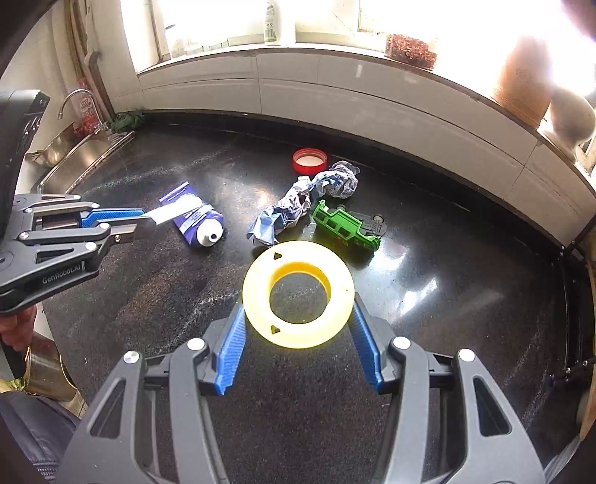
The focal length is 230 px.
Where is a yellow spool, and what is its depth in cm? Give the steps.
Position in the image: (313, 259)
Edges: (242, 294), (354, 294)
Apparent size = 354 - 242 = 112 px
True size ≈ 5.7 cm
Depth = focal length · true size / apparent size = 230 · 5.7 / 112 = 11.7 cm
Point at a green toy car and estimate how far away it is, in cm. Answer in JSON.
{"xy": [342, 224], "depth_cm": 23.3}
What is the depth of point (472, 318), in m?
0.20
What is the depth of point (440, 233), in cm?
26.3
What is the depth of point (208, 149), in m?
0.38
